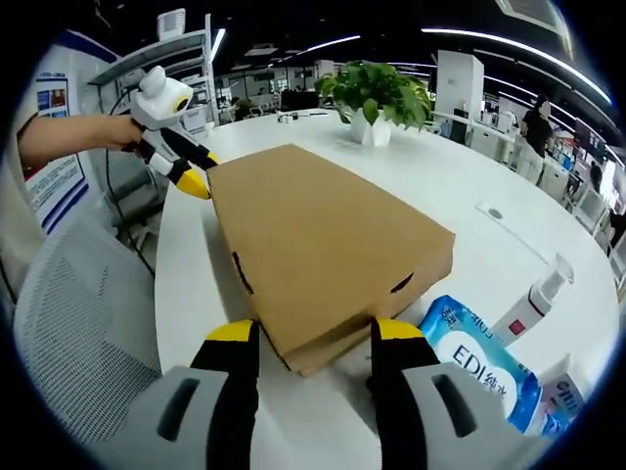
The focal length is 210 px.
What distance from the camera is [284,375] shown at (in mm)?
146

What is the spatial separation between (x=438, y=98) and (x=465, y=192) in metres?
5.485

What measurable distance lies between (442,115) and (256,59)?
18.041 ft

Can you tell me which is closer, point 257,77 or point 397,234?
point 397,234

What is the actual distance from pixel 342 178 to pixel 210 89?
210.5 cm

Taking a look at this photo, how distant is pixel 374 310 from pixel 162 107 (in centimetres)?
31.6

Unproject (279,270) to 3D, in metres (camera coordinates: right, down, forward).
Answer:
(-0.021, 0.024, 0.121)

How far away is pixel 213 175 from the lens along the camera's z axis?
24.9cm

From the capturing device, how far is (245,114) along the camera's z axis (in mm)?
4472

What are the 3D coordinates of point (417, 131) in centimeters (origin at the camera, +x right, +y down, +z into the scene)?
(52.1, -50.5, 86.1)

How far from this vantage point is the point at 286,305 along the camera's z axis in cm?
10.3

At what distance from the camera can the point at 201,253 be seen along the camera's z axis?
10.59 inches

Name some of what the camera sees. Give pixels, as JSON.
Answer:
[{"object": "grey mesh chair", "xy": [78, 312]}, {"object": "blue tissue pack", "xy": [479, 362]}, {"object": "white pump bottle", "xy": [533, 299]}]

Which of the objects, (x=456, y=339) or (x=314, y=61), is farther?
(x=314, y=61)

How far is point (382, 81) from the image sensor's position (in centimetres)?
44.1

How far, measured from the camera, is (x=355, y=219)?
6.01 inches

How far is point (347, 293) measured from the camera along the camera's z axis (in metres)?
0.106
